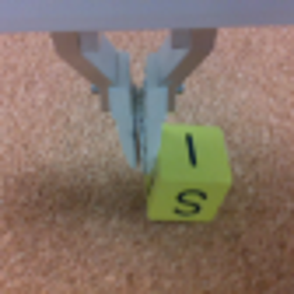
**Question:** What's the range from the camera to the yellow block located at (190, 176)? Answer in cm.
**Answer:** 16.2cm

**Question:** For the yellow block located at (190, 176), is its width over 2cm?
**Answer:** yes

